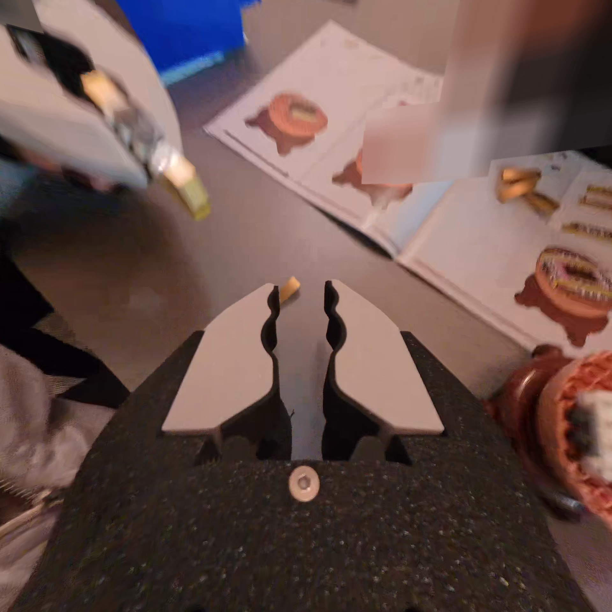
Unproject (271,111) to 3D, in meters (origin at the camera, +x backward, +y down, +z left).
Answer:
(-0.227, -0.171, 0.030)

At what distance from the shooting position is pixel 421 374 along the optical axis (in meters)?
0.077

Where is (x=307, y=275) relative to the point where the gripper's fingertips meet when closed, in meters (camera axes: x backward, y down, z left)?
(-0.042, -0.012, -0.002)

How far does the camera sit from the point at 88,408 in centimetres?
19.8

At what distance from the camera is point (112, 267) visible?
18.6 cm

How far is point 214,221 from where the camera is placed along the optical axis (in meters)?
0.197

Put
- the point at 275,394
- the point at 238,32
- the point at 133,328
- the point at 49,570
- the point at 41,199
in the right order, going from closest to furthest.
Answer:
the point at 49,570
the point at 275,394
the point at 133,328
the point at 41,199
the point at 238,32

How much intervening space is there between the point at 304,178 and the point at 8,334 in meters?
0.284

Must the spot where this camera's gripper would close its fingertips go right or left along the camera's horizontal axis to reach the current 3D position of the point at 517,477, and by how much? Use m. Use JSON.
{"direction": "right", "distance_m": 0.046}

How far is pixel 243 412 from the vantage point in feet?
0.216

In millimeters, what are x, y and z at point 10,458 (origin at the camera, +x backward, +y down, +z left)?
(-133, 79, 153)

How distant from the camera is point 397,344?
0.286 ft

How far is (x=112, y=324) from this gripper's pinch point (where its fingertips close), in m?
0.136

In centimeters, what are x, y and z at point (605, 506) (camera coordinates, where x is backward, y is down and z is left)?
(-10.1, 7.9, -11.8)

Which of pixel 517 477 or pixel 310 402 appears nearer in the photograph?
pixel 517 477

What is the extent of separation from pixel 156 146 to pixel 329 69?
231 mm

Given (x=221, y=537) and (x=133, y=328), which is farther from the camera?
(x=133, y=328)

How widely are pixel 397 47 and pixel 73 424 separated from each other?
419mm

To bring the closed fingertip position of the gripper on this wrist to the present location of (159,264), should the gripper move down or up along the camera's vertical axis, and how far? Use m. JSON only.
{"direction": "up", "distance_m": 0.020}

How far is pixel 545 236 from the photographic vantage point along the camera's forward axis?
0.636 feet

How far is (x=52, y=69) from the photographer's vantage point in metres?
0.116

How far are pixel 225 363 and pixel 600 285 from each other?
0.852 ft

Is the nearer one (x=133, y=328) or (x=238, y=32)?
(x=133, y=328)

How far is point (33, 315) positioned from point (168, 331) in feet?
0.484

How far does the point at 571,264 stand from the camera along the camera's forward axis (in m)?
0.188

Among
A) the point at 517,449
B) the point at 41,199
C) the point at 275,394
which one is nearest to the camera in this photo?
the point at 275,394

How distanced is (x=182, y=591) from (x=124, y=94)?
14.8 cm
